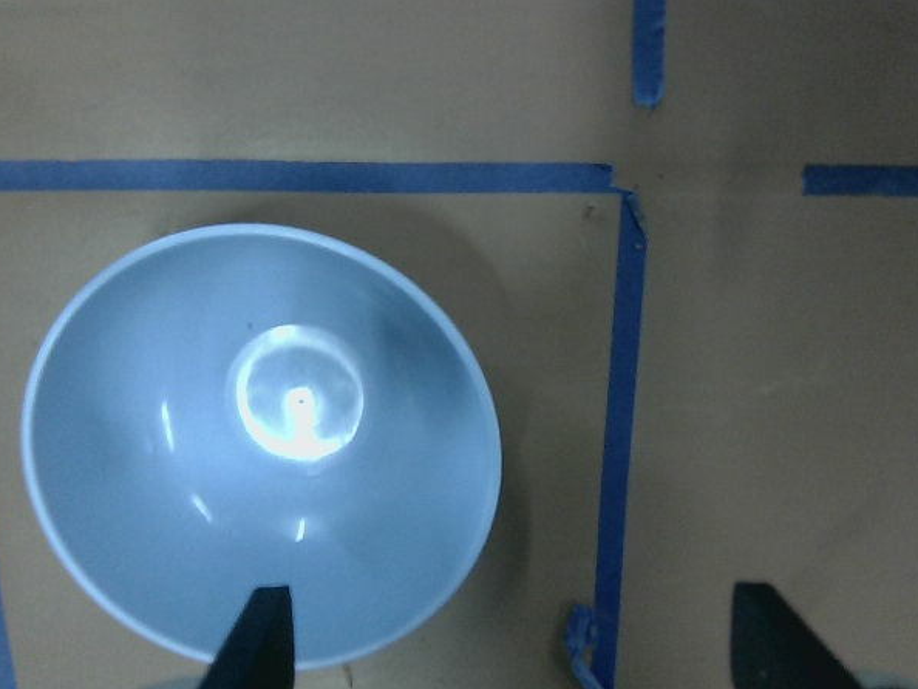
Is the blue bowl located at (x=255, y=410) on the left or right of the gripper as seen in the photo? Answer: left
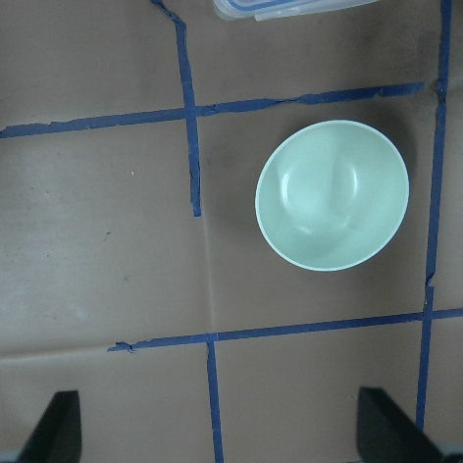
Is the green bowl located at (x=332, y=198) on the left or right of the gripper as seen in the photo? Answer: right
